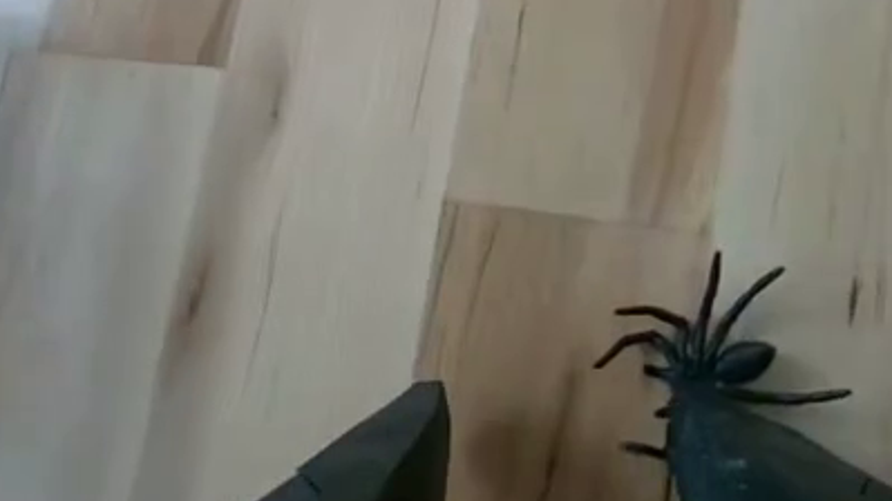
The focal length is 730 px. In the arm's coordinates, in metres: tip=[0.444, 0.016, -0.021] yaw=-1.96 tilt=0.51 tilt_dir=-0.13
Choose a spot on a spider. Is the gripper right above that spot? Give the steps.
Spider: at (707, 361)
Spot straight below the gripper: (572, 420)
Offset right in the picture ≈ 0.019 m
Offset up in the picture ≈ 0.008 m
Picture right, in the arm's axes = (cos(yaw), sin(yaw)) = (cos(-1.96), sin(-1.96)) = (-0.379, -0.925)
Picture up, in the arm's axes = (-sin(yaw), cos(yaw)) = (0.925, -0.379)
Move = offset right · picture right + offset up · picture up = 0.019 · (-0.379, -0.925) + 0.008 · (0.925, -0.379) = (0.000, -0.021) m
New position = tip + move = (0.444, 0.016) + (0.000, -0.021) = (0.444, -0.005) m
Length of the move = √(0.000² + (-0.021)²) = 0.021 m
Lined up (within 0.02 m)? 0.021 ≥ 0.02, so no
